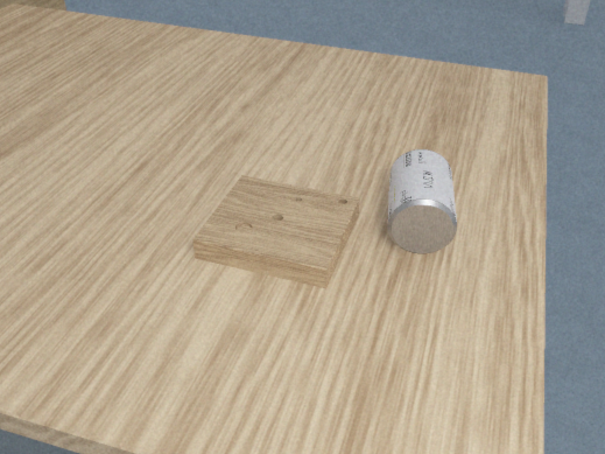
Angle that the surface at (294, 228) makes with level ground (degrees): 0
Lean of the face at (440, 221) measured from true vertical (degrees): 0
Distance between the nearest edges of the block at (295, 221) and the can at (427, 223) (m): 0.034
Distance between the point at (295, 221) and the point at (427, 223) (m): 0.144
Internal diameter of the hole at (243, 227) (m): 0.019
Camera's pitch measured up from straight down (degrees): 52
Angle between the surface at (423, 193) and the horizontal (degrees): 4
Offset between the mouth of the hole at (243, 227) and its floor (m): 0.005
